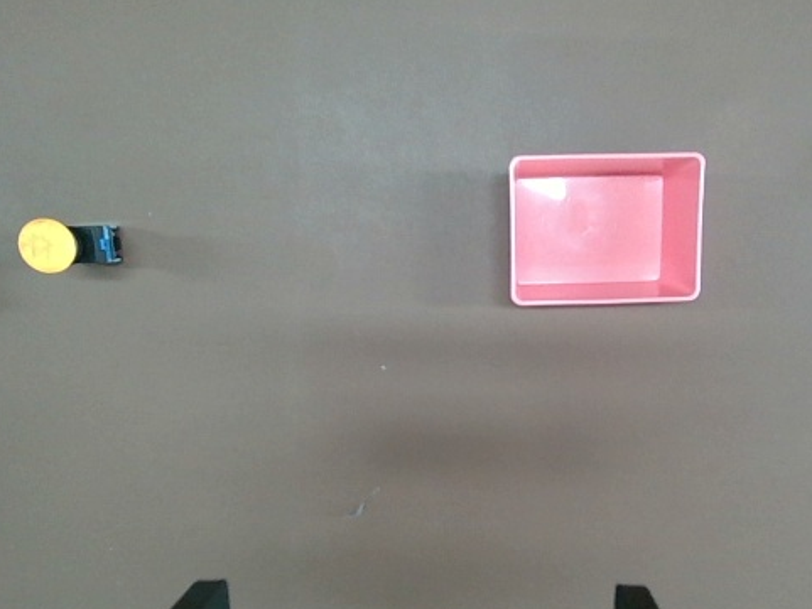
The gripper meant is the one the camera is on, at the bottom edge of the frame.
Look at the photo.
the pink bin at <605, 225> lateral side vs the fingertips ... right
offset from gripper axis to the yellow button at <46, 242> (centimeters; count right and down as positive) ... [-29.1, -11.1]
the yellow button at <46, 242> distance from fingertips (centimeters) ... 44.4
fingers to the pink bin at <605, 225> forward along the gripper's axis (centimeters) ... 40.1
